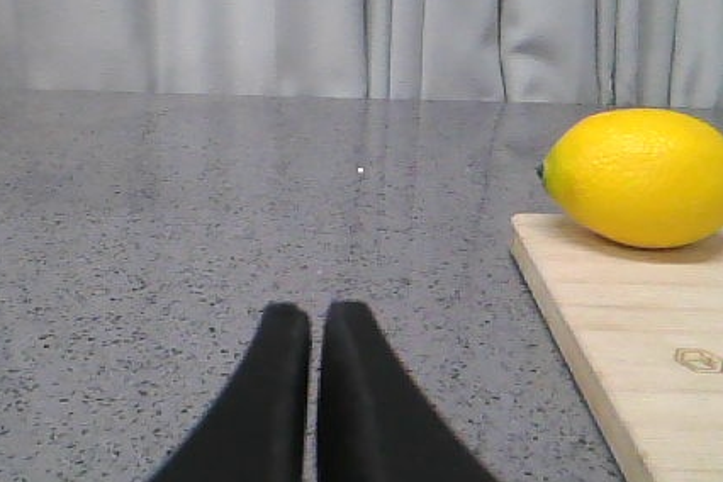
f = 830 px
From the wrist camera's view, if the gripper slides right, is it moving toward or away from the lemon?
=> Toward.
Relative to the lemon, which way, left or right in the camera view, is the gripper's sideways misalignment?
=> Left.
